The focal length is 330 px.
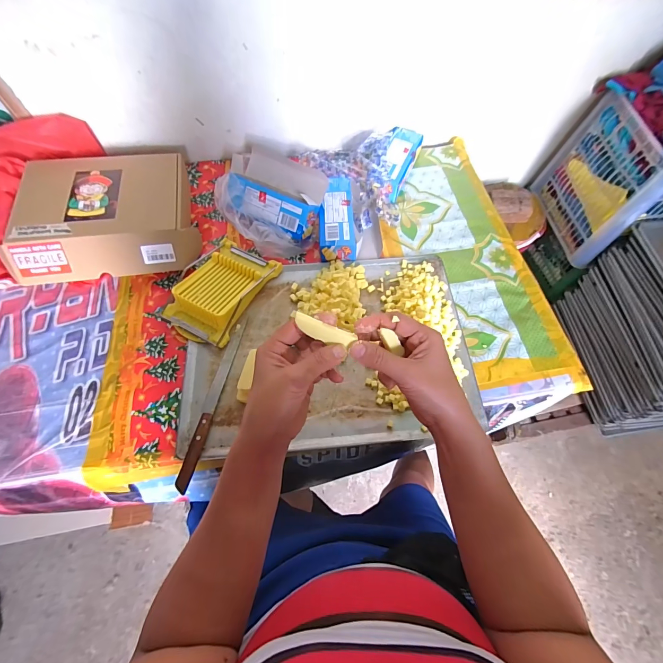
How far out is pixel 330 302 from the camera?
0.53 metres

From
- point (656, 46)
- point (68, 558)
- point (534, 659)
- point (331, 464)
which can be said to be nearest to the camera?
point (534, 659)

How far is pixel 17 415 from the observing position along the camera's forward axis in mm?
484

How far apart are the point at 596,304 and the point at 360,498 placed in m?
0.89

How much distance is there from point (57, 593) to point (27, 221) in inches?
43.26

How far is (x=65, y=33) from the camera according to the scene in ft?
1.72

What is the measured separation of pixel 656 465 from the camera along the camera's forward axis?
3.942 feet

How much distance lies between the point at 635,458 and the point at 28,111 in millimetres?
1974

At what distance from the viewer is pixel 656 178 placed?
60.6 centimetres

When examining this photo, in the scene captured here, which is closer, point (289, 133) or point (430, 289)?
point (430, 289)

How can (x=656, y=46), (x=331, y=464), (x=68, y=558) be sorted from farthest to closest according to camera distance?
(x=68, y=558)
(x=656, y=46)
(x=331, y=464)

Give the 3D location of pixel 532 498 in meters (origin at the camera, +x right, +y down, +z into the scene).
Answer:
(0.697, 0.579, 1.145)

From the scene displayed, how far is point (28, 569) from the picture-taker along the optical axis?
100.8 cm

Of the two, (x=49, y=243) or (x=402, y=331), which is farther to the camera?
(x=49, y=243)

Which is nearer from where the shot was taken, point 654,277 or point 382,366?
point 382,366

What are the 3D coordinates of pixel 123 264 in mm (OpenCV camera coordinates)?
(-355, -115, 563)

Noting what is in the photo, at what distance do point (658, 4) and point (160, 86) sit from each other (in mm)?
910

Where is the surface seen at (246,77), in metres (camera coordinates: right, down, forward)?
(-0.157, -0.469, 0.610)

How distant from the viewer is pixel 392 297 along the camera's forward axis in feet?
1.91

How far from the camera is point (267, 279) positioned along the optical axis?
590 millimetres

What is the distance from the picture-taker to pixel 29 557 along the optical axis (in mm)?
1023

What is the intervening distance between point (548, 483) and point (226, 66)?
150.1 cm

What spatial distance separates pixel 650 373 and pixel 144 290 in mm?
990
